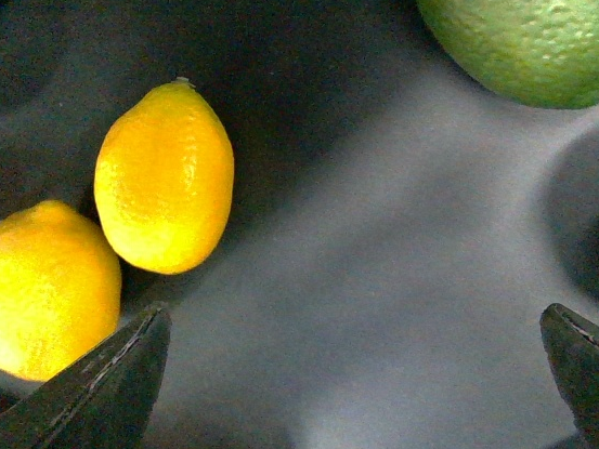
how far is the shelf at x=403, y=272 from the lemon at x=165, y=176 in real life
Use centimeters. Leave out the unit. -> 11.5
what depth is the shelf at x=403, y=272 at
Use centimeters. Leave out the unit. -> 20.4
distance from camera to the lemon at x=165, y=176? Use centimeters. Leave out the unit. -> 17.0
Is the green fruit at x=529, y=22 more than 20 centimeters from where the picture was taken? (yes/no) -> No.
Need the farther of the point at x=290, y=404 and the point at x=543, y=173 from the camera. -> point at x=290, y=404
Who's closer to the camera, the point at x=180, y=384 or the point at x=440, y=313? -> point at x=440, y=313
